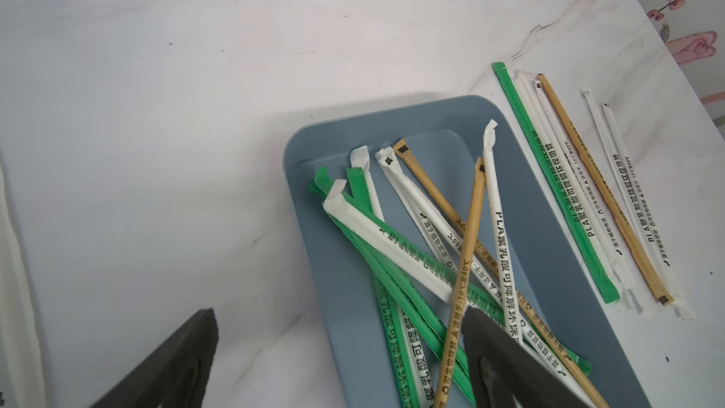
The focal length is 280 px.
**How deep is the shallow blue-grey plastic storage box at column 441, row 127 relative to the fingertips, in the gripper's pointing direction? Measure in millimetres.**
169

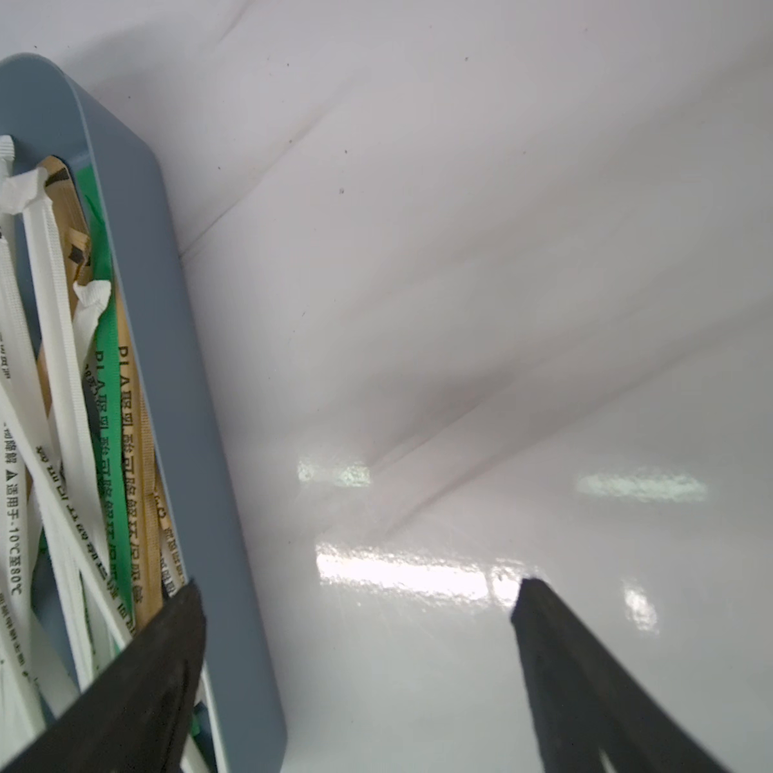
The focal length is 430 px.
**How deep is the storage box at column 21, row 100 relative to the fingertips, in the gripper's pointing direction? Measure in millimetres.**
110

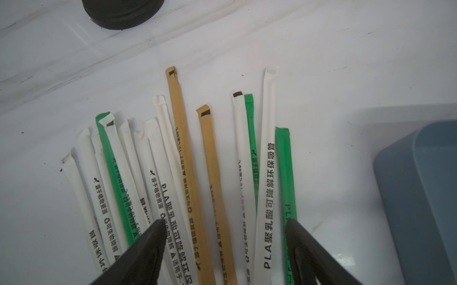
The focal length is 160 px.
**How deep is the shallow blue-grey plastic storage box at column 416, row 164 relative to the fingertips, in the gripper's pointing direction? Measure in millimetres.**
21

